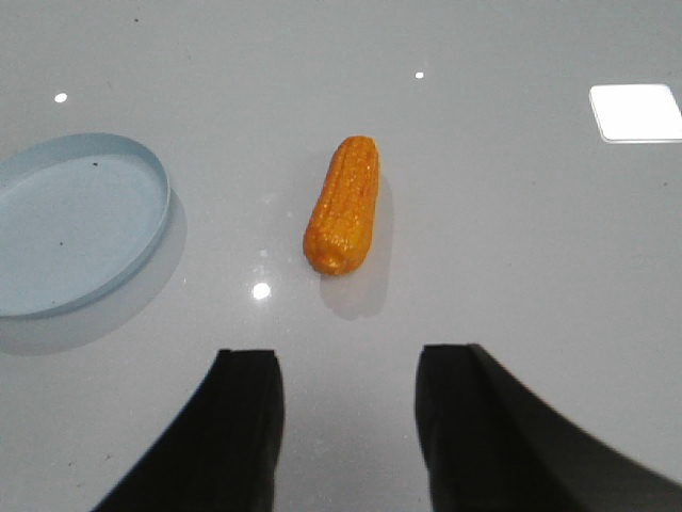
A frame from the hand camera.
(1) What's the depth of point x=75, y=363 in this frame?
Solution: 363 mm
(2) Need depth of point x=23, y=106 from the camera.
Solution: 537 mm
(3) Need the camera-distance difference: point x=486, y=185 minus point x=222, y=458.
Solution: 345 mm
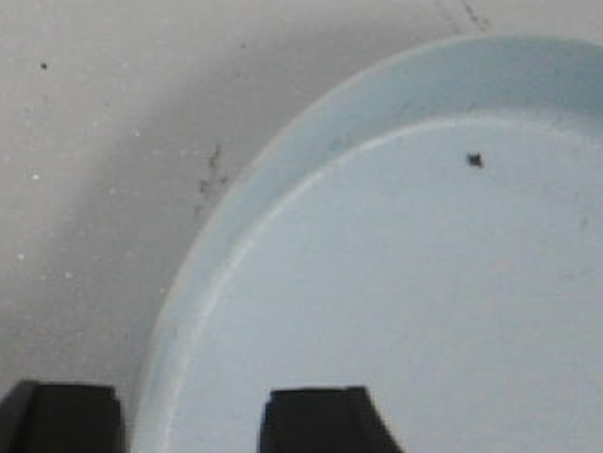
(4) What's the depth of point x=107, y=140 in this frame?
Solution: 162 mm
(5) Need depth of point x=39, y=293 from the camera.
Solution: 152 mm
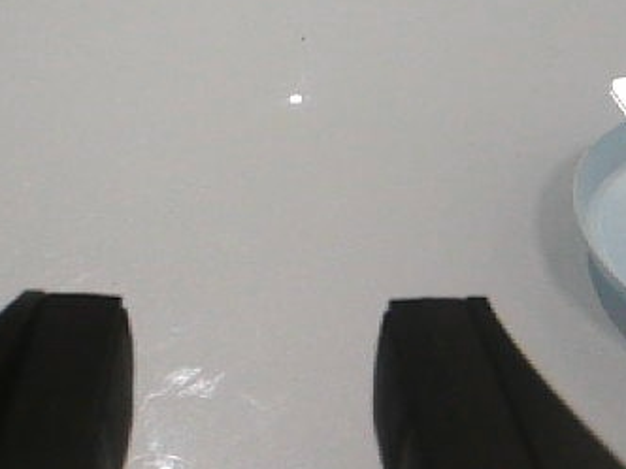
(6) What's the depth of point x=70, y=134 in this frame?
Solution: 556 mm
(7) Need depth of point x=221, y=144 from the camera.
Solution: 546 mm
